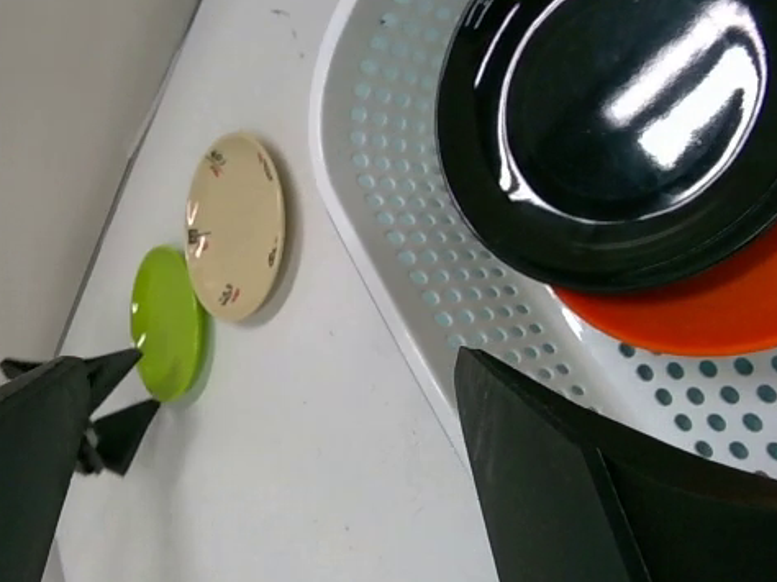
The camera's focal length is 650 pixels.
1. Hit the black plate at pixel (627, 81) sideways toward the farthest side edge of the frame. Which way is that, right or left?
Left.
2. Which way should the black plate at pixel (627, 81) slide to get farther from the centre of the photo, right or left?
Right.
